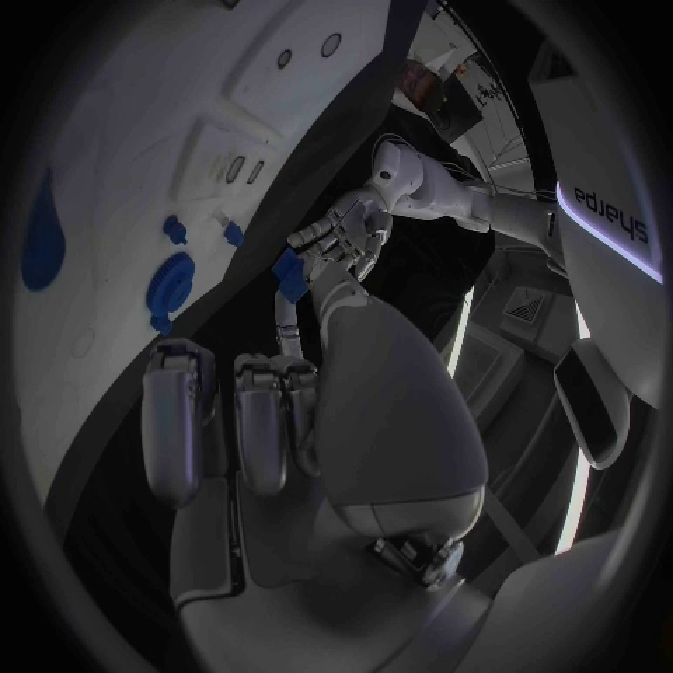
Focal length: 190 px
The surface at column 331, row 131 and the surface at column 426, row 262 differ in depth, and the closer of them is the surface at column 331, row 131.
The surface at column 264, row 246 and the surface at column 347, row 140 differ in depth, and the closer of them is the surface at column 347, row 140.
The surface at column 478, row 404 and the surface at column 410, row 268 differ in depth, and the closer of them is the surface at column 410, row 268.
From the viewpoint of this photo, the surface at column 311, row 191 is 478 mm away.
Straight-line distance, the surface at column 331, row 131 to the surface at column 410, row 268: 994 mm.
Between the surface at column 311, row 191 and the surface at column 347, row 140, the distance is 157 mm.
